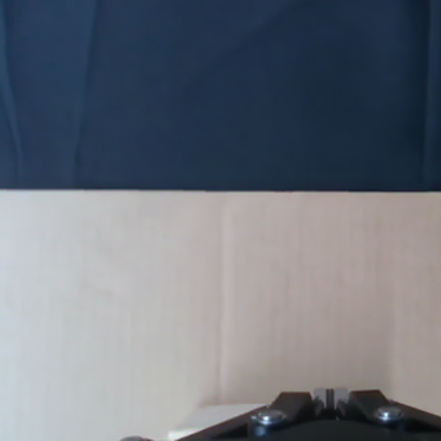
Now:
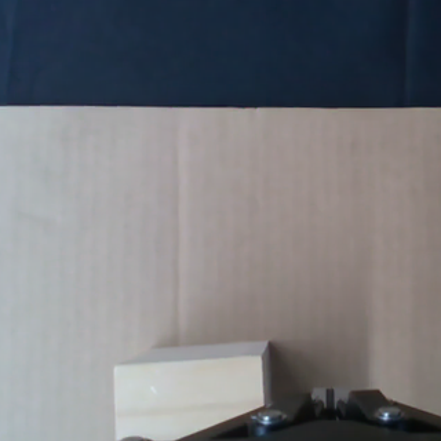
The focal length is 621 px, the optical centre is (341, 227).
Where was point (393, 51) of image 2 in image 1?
[414, 140]
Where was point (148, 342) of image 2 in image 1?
[193, 401]
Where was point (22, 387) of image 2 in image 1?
[84, 440]
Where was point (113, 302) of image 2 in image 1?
[164, 364]
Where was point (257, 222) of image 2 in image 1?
[291, 294]
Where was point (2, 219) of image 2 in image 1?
[68, 290]
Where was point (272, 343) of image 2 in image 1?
hidden
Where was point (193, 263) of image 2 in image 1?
[235, 330]
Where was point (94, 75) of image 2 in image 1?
[150, 162]
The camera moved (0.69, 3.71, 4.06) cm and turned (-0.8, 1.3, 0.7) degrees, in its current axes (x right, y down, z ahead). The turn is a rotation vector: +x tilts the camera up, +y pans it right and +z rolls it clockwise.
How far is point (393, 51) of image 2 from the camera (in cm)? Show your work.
In image 1: (414, 140)
Lens distortion: small
With the camera's turn undone = (414, 140) rotated by (0.8, -1.3, -0.7) degrees = (399, 131)
Shift in y = 131 - 51 = 80 px
Pixels from centre = 131 - 227 = -96 px
Depth = (focal length · move down - pixels from centre · move ahead) / shift = (621 · 3.71 - (-96) · 4.06) / 80 = (2303.91 - (-389.76)) / 80 = 2693.67 / 80 = 33.7 cm
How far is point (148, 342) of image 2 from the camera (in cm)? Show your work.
In image 1: (193, 401)
Lens distortion: small
With the camera's turn undone = (193, 401) rotated by (0.8, -1.3, -0.7) degrees = (181, 395)
Shift in y = 395 - 342 = 53 px
Pixels from centre = 395 - 227 = 168 px
Depth = (focal length · move down - pixels from centre · move ahead) / shift = (621 · 3.71 - 168 · 4.06) / 53 = (2303.91 - 682.08) / 53 = 1621.83 / 53 = 30.6 cm
